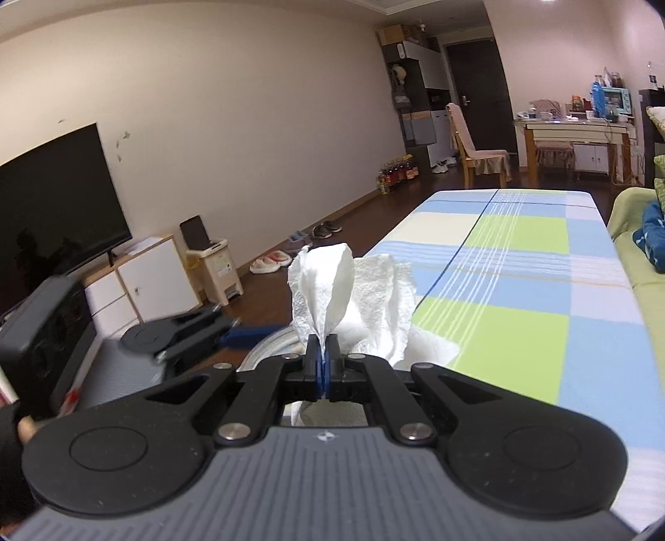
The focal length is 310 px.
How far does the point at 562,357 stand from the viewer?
218 mm

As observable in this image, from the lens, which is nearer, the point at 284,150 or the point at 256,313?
the point at 256,313

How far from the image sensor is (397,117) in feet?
14.895

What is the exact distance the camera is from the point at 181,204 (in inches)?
86.62

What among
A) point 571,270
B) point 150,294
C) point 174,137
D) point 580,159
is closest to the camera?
point 571,270

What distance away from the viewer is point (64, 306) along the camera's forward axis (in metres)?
0.138

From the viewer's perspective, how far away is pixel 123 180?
1.813 m

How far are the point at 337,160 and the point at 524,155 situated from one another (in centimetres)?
280.1

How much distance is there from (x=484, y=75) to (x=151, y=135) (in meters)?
5.882

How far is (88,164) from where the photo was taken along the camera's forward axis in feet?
4.654

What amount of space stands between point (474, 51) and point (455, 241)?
6.405 meters

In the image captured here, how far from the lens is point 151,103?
72.75 inches

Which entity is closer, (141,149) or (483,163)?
(141,149)

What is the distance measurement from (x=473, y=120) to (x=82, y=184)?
21.067 feet

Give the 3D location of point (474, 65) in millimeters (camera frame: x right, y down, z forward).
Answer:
(2890, -4095, 4658)

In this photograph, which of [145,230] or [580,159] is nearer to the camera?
[145,230]

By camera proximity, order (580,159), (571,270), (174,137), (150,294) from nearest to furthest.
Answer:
(571,270)
(150,294)
(174,137)
(580,159)

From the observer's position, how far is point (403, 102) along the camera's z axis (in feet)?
14.719

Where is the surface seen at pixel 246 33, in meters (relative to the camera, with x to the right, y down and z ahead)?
(-0.810, -2.363, 2.330)

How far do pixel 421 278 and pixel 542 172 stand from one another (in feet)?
12.631

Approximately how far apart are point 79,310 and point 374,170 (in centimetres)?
430.9

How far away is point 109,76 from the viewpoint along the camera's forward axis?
59.99 inches

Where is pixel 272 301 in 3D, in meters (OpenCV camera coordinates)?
(-0.376, 0.201, 2.043)
